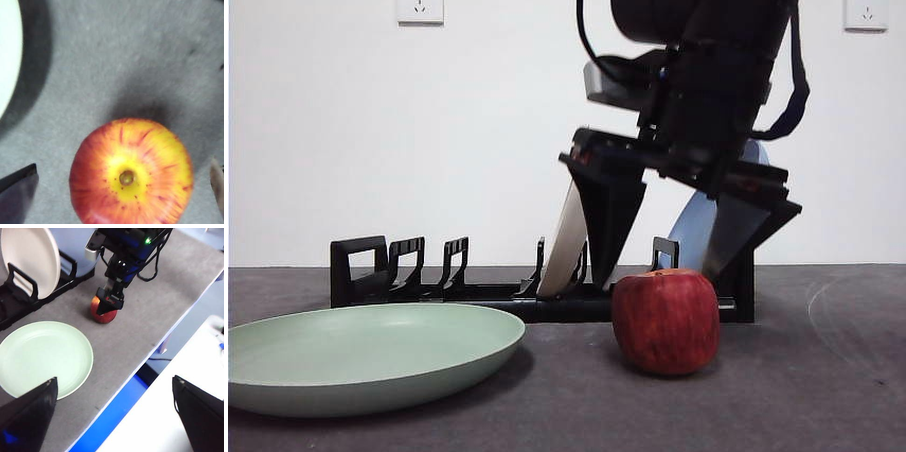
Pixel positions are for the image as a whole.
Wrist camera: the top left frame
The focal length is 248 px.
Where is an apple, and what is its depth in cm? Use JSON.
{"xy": [131, 177], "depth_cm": 13.1}
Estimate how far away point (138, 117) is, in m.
0.19
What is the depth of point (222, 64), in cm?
18.5
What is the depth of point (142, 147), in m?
0.13
